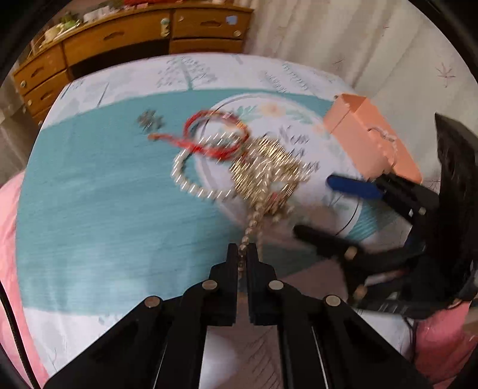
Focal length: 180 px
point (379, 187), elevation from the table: 4.6 centimeters.
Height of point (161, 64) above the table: 0.0 centimeters.
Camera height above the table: 13.3 centimeters.
